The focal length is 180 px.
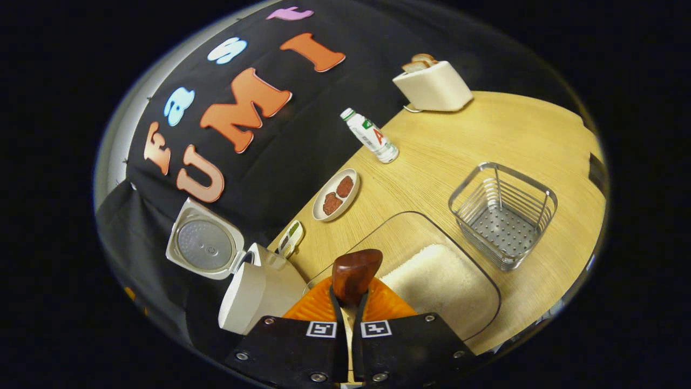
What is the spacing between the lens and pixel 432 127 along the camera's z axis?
0.416 meters

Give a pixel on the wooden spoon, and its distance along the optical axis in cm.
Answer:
(355, 273), 9.5 cm

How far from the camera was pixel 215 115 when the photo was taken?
499 mm

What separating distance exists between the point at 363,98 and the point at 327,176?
1.411 feet

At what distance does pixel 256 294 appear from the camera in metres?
0.205

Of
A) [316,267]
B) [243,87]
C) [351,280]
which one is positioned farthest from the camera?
[243,87]

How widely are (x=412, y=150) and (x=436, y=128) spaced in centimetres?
10.7

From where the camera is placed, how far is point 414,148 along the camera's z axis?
42.8cm

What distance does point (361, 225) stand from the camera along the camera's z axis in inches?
15.64

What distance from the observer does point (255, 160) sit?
2.196ft

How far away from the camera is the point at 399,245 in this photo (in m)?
0.283

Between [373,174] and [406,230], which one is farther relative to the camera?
[373,174]

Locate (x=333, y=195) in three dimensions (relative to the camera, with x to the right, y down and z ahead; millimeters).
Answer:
(-43, -5, 567)

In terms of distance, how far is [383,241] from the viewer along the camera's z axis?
0.316 meters

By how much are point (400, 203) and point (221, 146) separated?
75.4 centimetres

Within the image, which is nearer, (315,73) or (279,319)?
(279,319)

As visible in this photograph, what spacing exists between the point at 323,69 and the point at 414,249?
0.752 meters

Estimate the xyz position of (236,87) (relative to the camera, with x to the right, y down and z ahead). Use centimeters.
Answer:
(-45.2, -51.1, 46.2)

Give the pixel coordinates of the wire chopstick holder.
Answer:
(501, 215)
